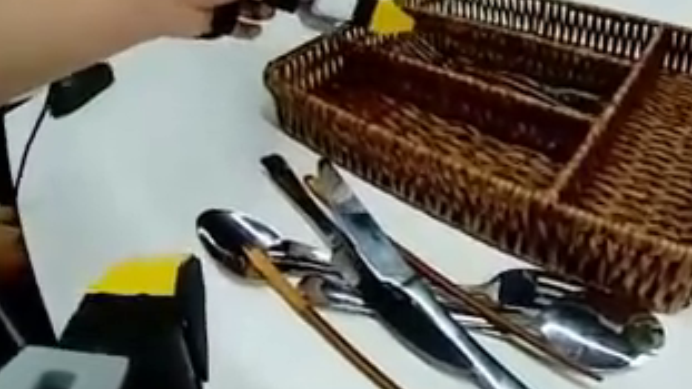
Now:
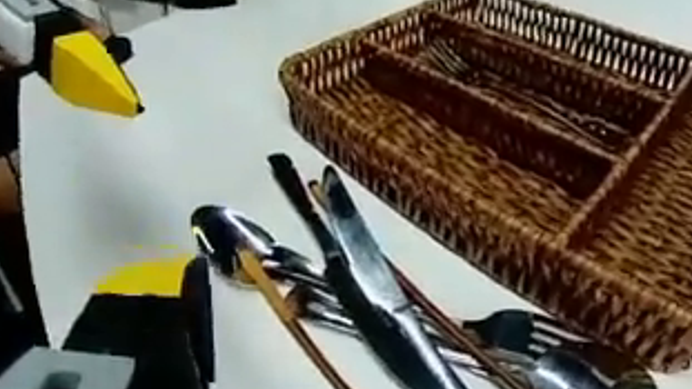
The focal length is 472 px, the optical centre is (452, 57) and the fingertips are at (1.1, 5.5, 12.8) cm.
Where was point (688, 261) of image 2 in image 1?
[673, 208]
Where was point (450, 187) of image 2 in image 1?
[442, 161]
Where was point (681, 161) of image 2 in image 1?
[656, 120]
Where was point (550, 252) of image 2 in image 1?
[543, 208]
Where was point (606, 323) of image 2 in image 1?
[604, 270]
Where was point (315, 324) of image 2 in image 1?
[329, 309]
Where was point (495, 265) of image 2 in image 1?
[492, 232]
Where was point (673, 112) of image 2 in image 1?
[642, 75]
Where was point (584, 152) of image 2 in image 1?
[562, 117]
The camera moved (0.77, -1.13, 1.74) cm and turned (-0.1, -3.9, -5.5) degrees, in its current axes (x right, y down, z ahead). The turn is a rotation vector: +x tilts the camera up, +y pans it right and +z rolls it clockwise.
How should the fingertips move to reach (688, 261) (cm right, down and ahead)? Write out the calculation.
Match in image 1: (673, 208)
Lens distortion: too large to triangulate
Depth by eye ≈ 24.1 cm
Right of the camera ≈ 14.4 cm
Down from the camera ≈ 12.4 cm
Offset = (right, down, depth) - fingertips = (14.4, 12.4, 24.1) - (1.1, 5.5, 12.8) = (13.3, 6.9, 11.3) cm
Would closing now pinch that exact spot? no
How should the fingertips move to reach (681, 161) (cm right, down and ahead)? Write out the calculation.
Match in image 1: (656, 120)
Lens distortion: too large to triangulate
Depth by eye ≈ 32.0 cm
Right of the camera ≈ 17.4 cm
Down from the camera ≈ 7.9 cm
Offset = (right, down, depth) - fingertips = (17.4, 7.9, 32.0) - (1.1, 5.5, 12.8) = (16.3, 2.4, 19.2) cm
Would closing now pinch that exact spot? no
